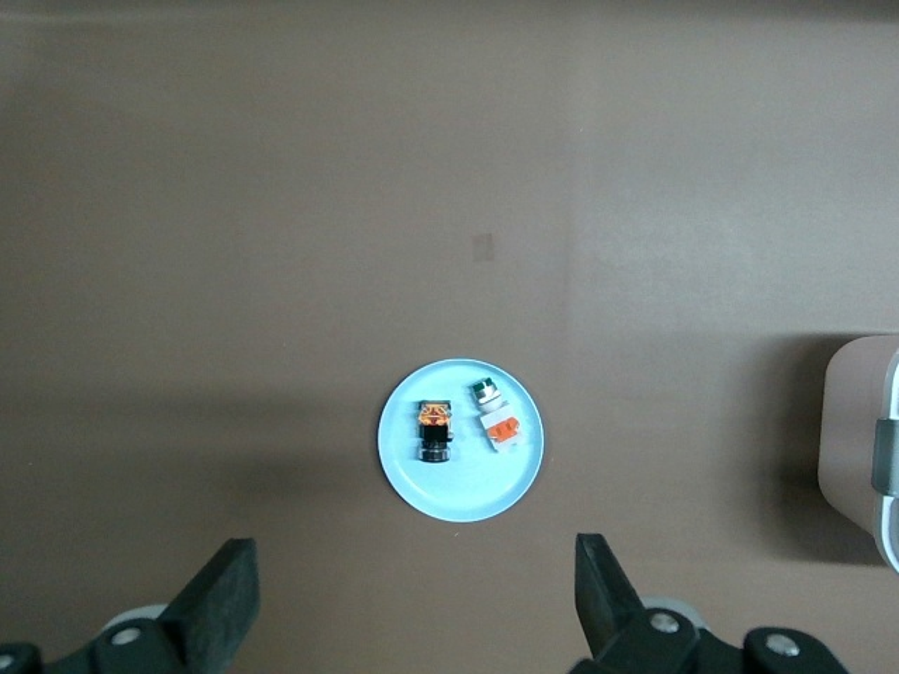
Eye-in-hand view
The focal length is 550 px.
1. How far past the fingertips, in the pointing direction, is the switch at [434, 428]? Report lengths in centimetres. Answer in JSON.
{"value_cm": 42.4}
